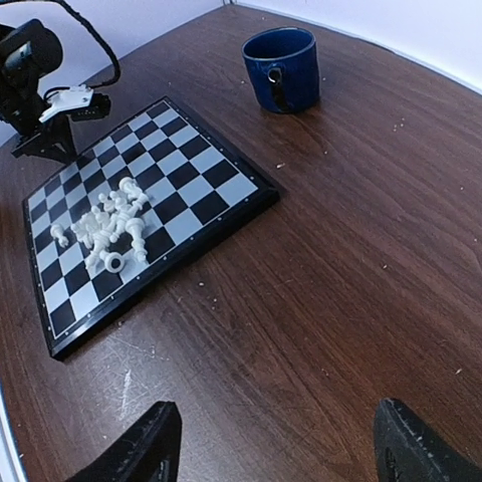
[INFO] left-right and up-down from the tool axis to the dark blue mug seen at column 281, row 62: Right: 7 millimetres / up: 127 millimetres.
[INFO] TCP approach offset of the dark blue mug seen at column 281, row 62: 327 millimetres.
